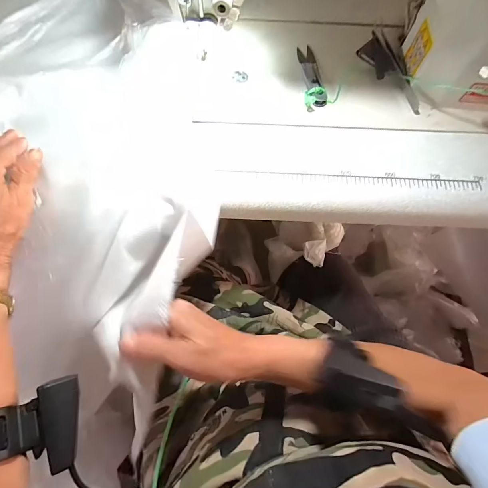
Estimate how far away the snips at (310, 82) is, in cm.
38.7
